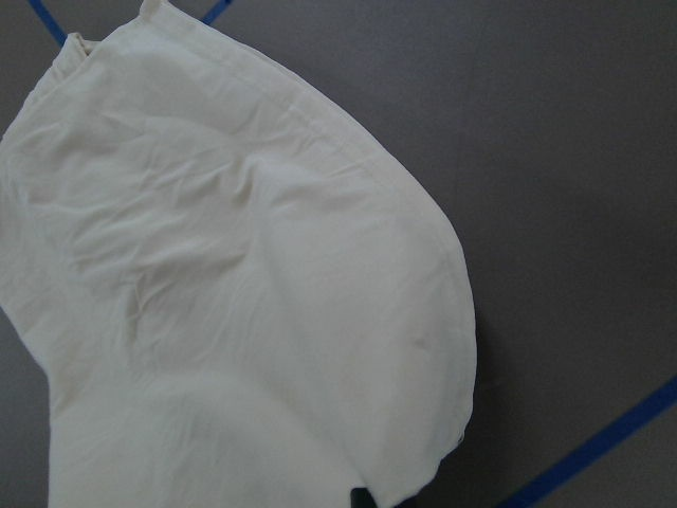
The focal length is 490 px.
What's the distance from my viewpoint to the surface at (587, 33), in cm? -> 28.9 centimeters
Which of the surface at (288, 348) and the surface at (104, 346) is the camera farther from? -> the surface at (104, 346)
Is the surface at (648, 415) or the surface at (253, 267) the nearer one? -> the surface at (648, 415)
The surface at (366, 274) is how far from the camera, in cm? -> 24.9 centimeters
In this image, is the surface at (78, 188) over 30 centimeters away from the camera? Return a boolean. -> true
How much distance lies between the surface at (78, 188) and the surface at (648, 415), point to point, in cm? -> 39.3 centimeters
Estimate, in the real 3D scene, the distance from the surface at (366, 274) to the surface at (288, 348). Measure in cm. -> 6.3 centimeters
